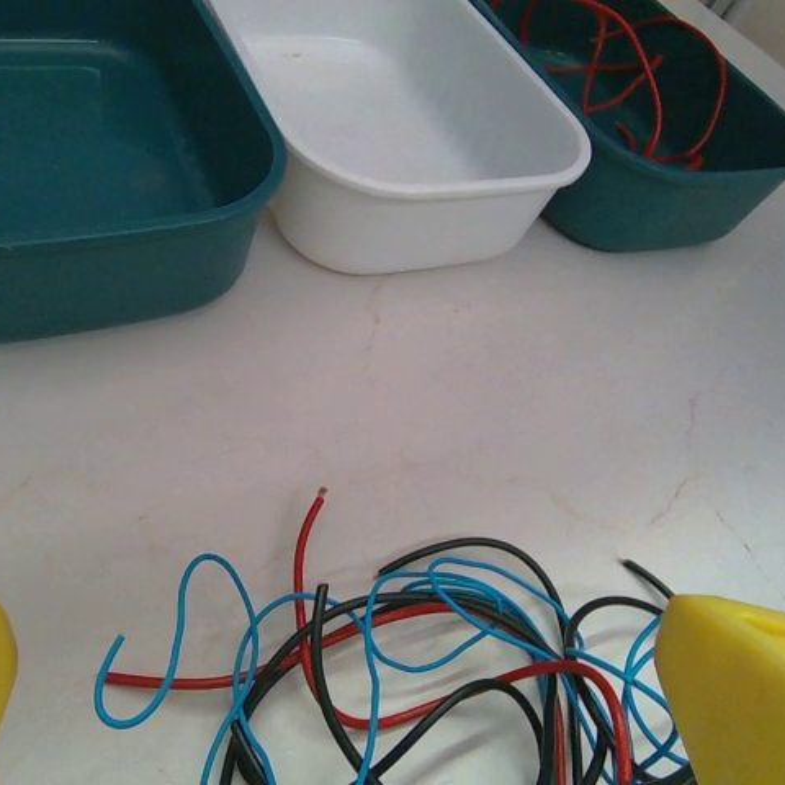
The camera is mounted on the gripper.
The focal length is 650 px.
In the approach direction, what's the distance between the fingertips and the white plastic tub at pixel x=429, y=139 in centimetres? No need to be exact.
=> About 36 cm.
Compute the displacement from the fingertips to the dark teal plastic tub at pixel x=51, y=167 in the end-effector frame. (Unit: centimetres) No need to be exact.
=> 14 cm to the left, 3 cm up and 26 cm forward.
gripper to the white plastic tub at pixel x=429, y=139: go left or go right?
=> From what I can see, right.
End effector frame, image vertical: up or down toward the white plastic tub at pixel x=429, y=139?
=> Nudge it up.
